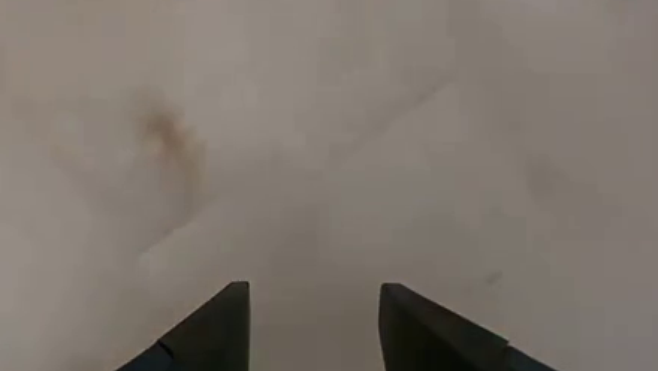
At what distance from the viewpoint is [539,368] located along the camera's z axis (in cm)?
7.0

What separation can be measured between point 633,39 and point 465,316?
0.273 ft

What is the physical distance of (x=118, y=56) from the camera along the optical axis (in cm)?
11.7

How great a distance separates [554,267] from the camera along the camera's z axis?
0.126 m

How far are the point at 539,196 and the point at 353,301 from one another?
2.10 inches

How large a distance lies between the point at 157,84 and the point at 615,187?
117 millimetres

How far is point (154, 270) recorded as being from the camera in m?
0.112

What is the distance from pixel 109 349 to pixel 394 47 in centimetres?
10.2

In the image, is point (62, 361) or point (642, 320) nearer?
point (62, 361)

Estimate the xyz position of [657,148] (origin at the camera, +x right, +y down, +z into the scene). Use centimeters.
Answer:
(8.2, -0.9, 13.3)

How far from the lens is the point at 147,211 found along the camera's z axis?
114mm

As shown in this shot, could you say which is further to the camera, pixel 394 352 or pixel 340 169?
pixel 340 169

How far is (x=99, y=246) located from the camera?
111 mm

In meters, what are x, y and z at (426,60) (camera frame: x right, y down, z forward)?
(0.024, -0.031, 0.127)

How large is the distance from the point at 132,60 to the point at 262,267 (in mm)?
60

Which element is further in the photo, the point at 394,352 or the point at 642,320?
the point at 642,320

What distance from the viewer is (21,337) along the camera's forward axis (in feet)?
0.349

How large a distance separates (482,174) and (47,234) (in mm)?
108

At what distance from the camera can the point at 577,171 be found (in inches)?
5.09

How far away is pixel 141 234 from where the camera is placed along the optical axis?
113mm

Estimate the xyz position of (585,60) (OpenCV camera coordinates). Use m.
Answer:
(0.065, -0.032, 0.133)
